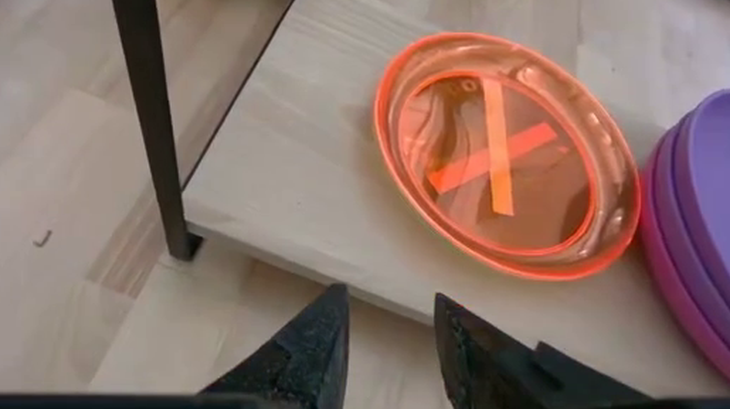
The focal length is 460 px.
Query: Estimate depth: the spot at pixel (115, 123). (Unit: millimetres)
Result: Roughly 255 millimetres
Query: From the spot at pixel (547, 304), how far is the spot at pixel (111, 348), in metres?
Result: Roughly 0.21 metres
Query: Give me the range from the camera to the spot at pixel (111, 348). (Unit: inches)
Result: Roughly 8 inches
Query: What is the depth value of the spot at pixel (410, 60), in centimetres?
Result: Roughly 26 centimetres
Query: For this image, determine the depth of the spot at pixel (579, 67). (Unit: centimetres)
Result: Roughly 41 centimetres
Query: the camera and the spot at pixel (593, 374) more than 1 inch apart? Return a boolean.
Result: True
